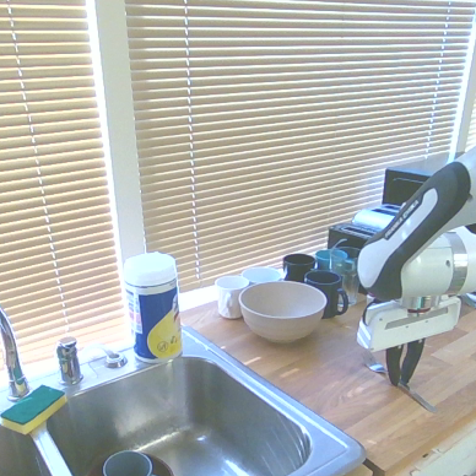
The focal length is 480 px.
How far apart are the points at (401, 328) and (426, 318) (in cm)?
5.3
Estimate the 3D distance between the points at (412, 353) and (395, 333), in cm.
8.8
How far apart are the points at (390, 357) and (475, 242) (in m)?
0.272
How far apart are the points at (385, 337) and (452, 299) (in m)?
0.136
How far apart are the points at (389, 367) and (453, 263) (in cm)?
27.9
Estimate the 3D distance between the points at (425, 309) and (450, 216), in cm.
30.7
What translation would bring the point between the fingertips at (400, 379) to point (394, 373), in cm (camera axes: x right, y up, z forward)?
-2.4, 1.6, -2.8
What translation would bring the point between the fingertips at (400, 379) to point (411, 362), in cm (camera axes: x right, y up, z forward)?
1.3, 3.5, -1.7
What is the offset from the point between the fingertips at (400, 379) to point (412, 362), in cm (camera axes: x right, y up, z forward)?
1.3, 3.5, -2.0
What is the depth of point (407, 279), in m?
0.673
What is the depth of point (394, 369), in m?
0.872
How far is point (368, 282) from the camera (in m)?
0.700
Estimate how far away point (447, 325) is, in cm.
86.6
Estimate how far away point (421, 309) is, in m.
0.815
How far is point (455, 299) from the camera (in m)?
0.837
